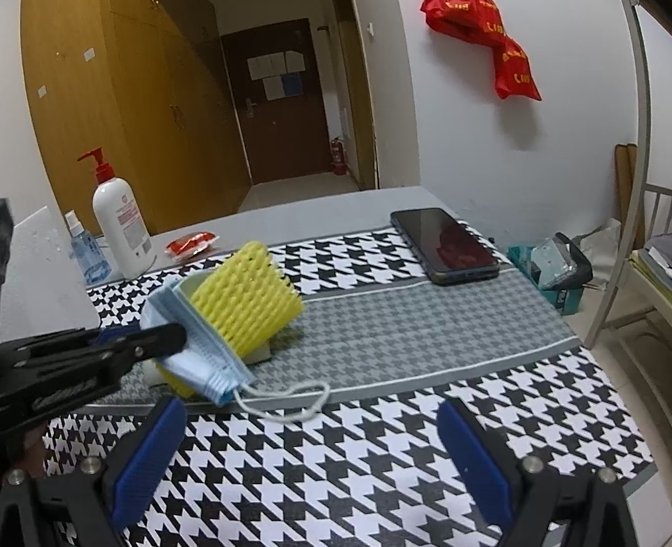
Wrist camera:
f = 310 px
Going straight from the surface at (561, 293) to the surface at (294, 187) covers 291 centimeters.
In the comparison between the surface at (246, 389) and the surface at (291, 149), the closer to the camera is the surface at (246, 389).
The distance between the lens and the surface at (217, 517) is 12 centimeters.
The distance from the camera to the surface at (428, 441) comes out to 15 centimeters.
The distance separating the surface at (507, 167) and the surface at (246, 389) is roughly 148 centimeters.
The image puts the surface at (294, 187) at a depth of 342 centimeters.
